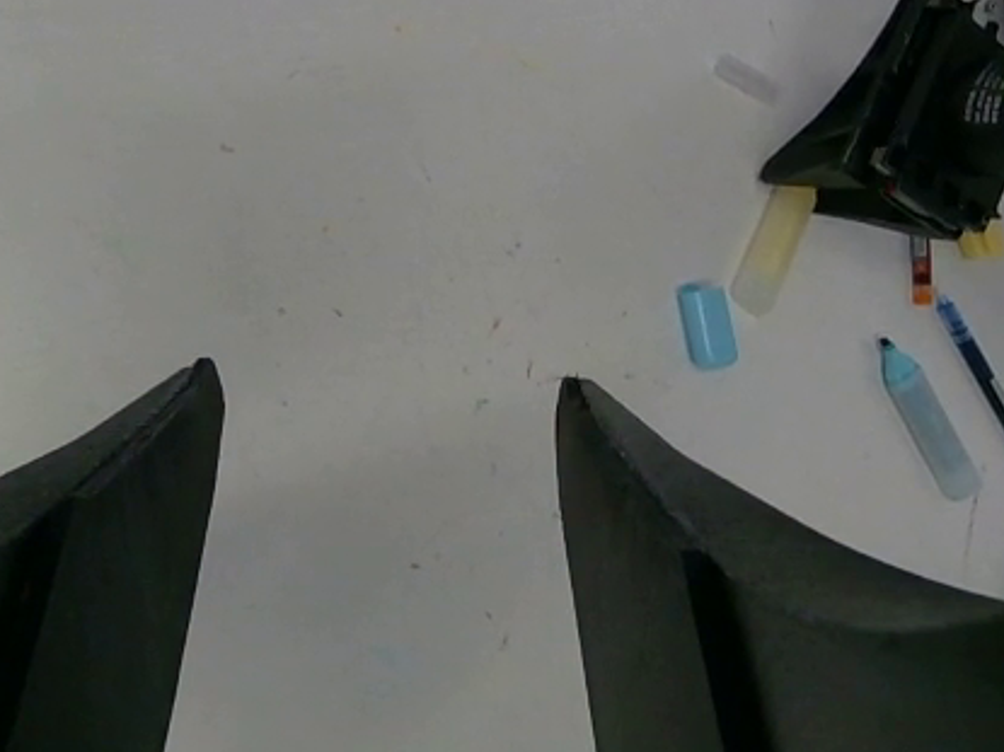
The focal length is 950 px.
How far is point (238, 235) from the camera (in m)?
0.412
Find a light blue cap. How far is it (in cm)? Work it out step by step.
Position in the image: (702, 301)
Edge pixels: (698, 283), (717, 368)
Size in the image = √((717 - 698)² + (368 - 283)²) = 87 px
True size ≈ 4.4 cm
Depth = focal length · true size / size in the image = 950 · 4.4 / 87 = 48.0 cm
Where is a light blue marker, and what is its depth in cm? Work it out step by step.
Position in the image: (906, 383)
Edge pixels: (882, 339), (967, 496)
Size in the image = √((967 - 882)² + (496 - 339)²) = 179 px
True size ≈ 10.5 cm
Depth = focal length · true size / size in the image = 950 · 10.5 / 179 = 55.7 cm
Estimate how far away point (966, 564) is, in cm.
54.3
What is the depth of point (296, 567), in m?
0.397
